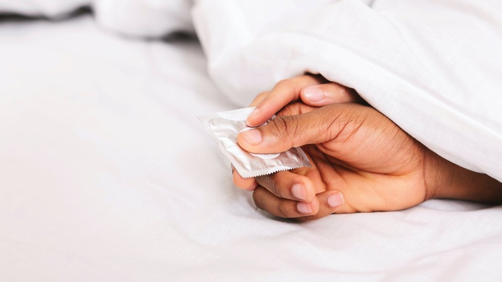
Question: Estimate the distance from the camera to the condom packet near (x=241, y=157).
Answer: 38.8 cm

